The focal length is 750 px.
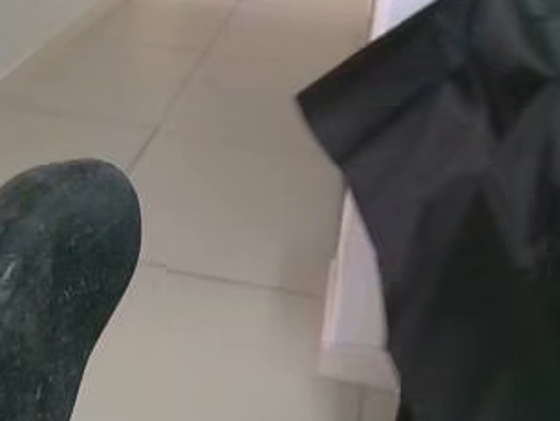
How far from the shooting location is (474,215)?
58.2 cm

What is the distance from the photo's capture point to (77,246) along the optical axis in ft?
0.272

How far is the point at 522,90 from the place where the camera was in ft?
1.792

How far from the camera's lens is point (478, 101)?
2.083 feet

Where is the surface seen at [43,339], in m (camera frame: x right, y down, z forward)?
(-0.023, 0.012, 0.074)

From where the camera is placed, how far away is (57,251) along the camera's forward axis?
0.079 meters

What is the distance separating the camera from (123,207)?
95 millimetres

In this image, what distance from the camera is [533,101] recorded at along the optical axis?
523 millimetres

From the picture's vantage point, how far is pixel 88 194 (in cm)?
8.7

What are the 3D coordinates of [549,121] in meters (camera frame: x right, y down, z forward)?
(0.181, -0.059, 0.493)

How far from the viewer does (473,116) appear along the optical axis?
0.633 m
